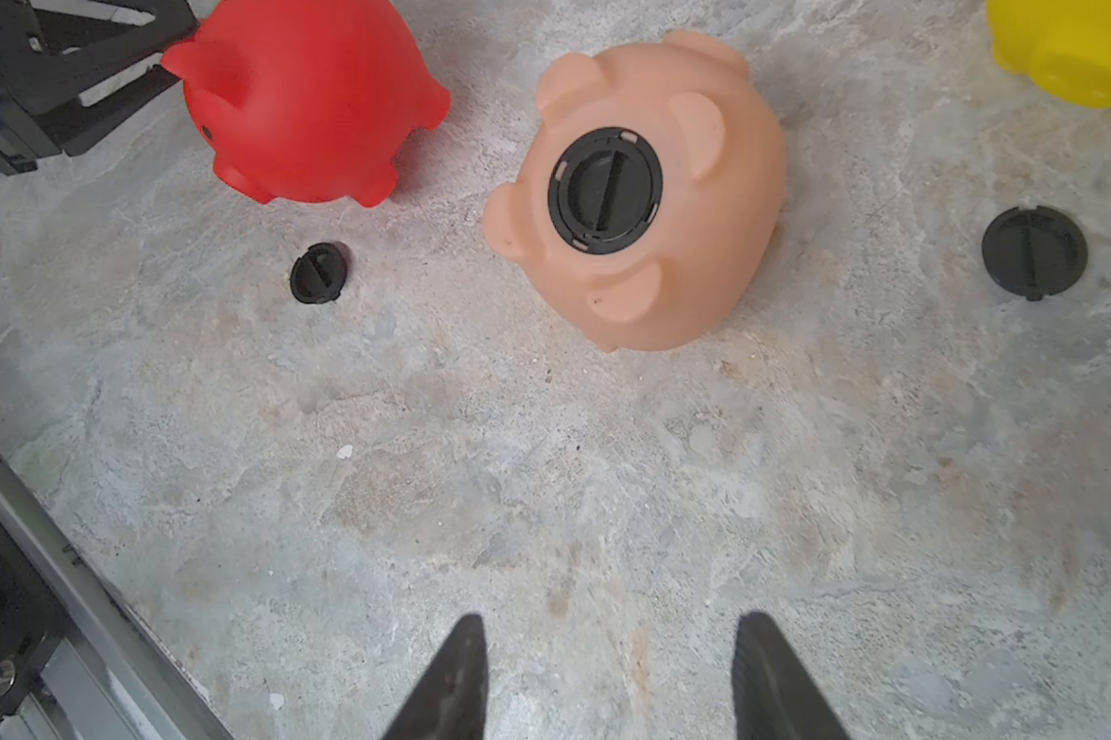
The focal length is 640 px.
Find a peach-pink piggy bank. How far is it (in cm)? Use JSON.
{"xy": [634, 219], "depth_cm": 22.5}
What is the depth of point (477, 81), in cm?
39.1
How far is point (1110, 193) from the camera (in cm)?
26.8
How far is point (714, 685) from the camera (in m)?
0.25
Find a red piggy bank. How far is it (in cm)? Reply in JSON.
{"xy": [301, 70], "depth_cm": 29.4}
